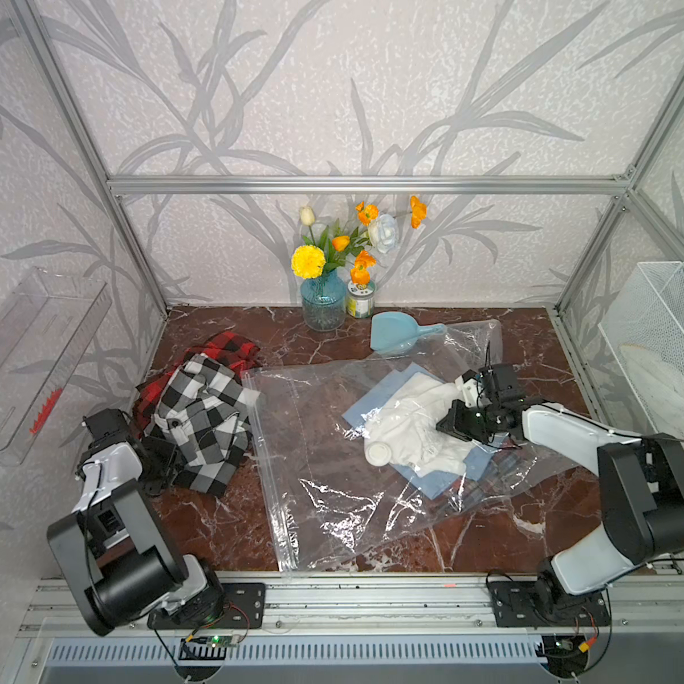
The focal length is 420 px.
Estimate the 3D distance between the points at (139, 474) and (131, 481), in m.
0.157
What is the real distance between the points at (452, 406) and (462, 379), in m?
0.090
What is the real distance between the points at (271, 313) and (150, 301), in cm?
34.7
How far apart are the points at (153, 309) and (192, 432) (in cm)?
50.7
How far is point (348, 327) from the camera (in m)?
1.189
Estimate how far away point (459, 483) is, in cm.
85.7
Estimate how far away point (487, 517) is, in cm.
85.9
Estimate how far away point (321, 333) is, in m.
1.172
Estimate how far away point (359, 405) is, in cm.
101.1
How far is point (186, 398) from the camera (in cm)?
88.9
